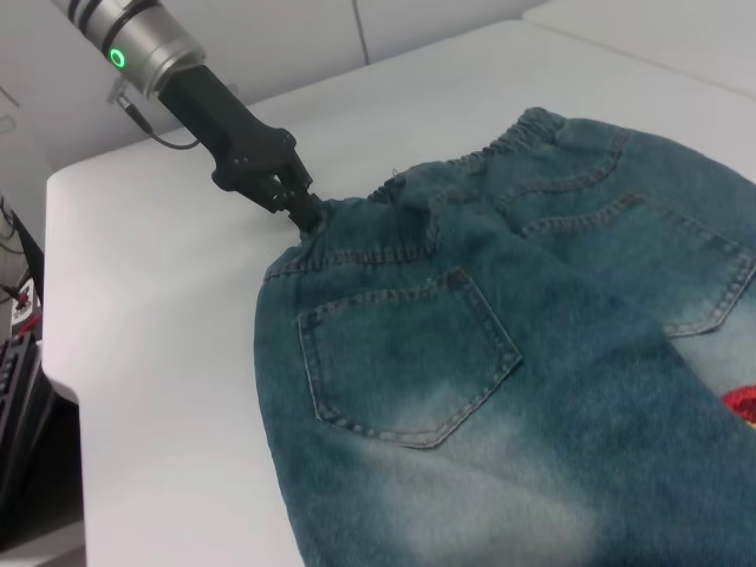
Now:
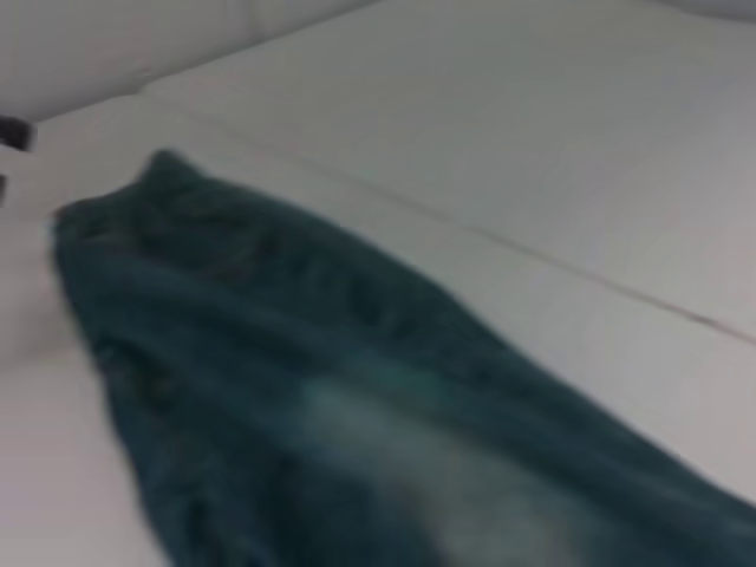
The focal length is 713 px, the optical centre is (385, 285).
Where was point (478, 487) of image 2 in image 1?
out of view
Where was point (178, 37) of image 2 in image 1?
out of view
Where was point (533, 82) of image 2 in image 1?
out of view
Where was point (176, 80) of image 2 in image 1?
[553, 0]
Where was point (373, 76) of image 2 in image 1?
out of view
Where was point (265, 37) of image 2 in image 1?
out of view
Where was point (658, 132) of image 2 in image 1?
out of view
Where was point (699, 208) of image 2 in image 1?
out of view
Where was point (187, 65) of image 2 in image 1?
out of view
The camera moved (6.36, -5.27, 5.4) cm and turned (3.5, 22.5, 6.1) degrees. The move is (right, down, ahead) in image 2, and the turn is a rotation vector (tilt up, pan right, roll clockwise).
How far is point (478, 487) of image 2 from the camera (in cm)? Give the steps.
Match in image 1: out of view, so can't triangulate
Depth ≈ 33.1 cm
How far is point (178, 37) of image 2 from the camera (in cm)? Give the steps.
Match in image 1: out of view, so can't triangulate
Depth ≈ 89.3 cm
